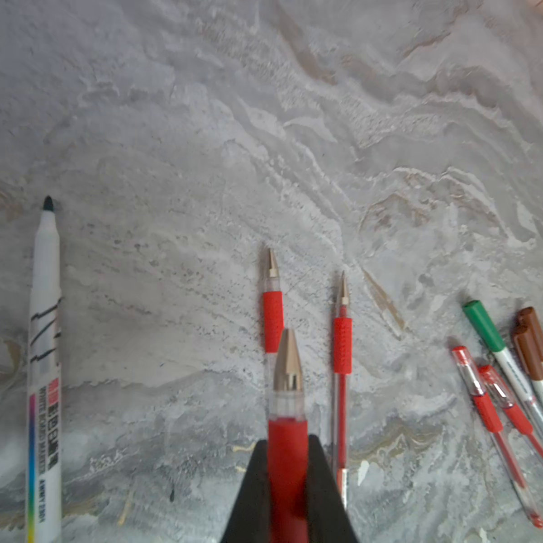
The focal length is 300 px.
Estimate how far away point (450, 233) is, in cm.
23.2
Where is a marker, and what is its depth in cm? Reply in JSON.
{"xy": [42, 366], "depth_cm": 11.5}
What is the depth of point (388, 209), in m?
0.209
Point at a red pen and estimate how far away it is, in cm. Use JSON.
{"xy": [287, 421], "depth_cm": 8.0}
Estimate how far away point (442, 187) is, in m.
0.234
